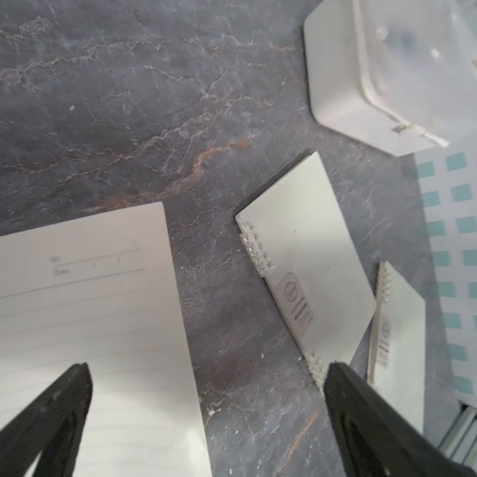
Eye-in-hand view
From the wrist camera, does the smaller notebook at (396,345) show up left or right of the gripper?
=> Right.
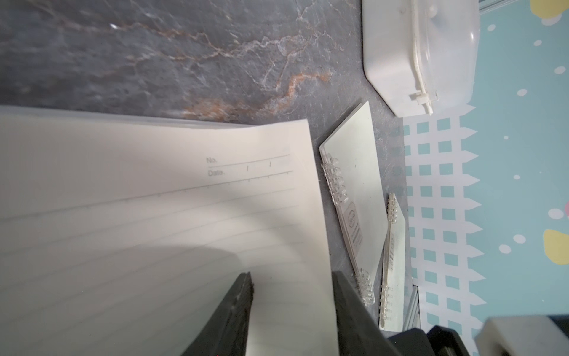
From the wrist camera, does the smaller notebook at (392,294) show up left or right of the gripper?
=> Right.
